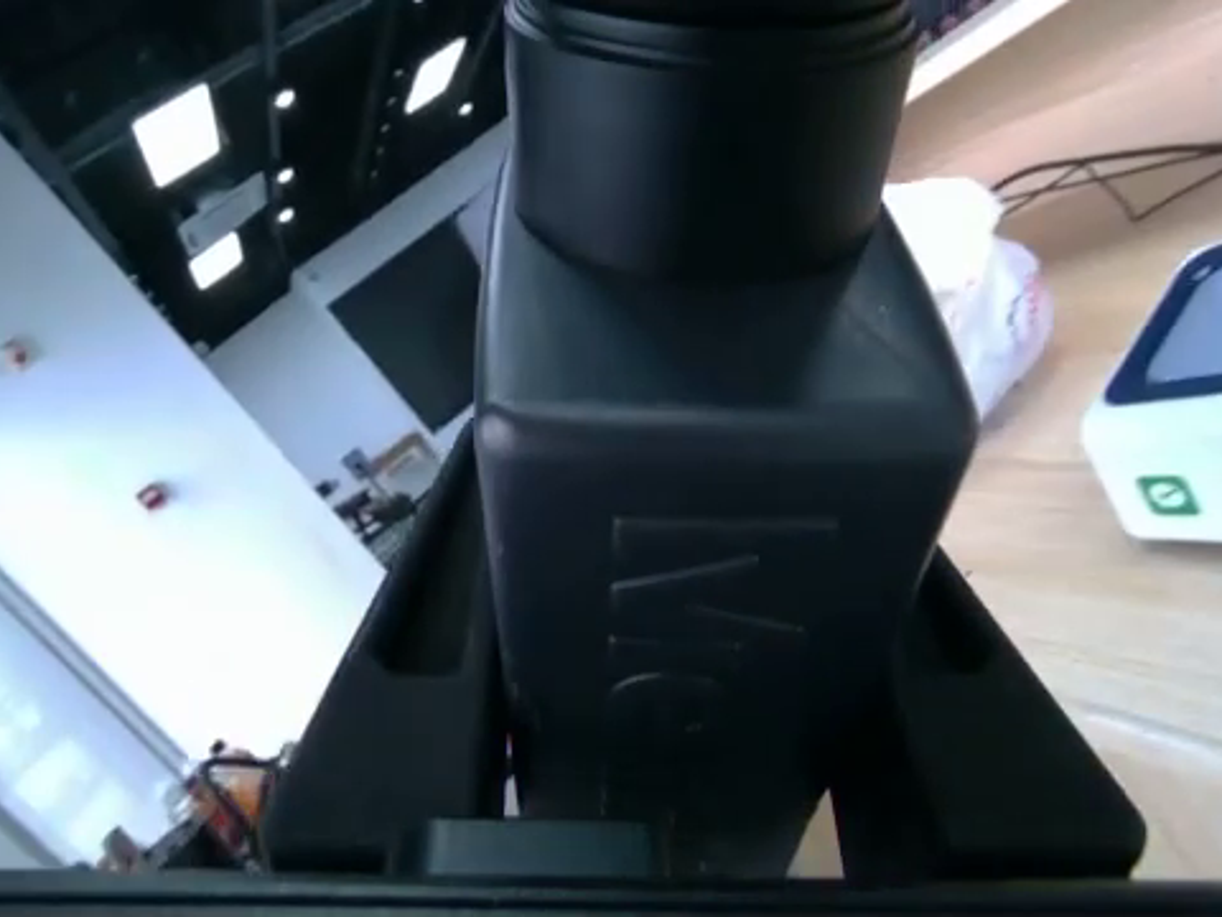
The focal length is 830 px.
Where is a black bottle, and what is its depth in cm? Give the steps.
Location: (729, 411)
Endpoints: (477, 438), (973, 438)
Apparent size = 973 - 477 = 496 px
Physical size ≈ 3.6 cm
Depth = focal length · physical size / apparent size = 830 · 3.6 / 496 = 6.0 cm
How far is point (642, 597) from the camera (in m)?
0.07
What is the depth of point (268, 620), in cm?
407.3
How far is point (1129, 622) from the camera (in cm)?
30.4
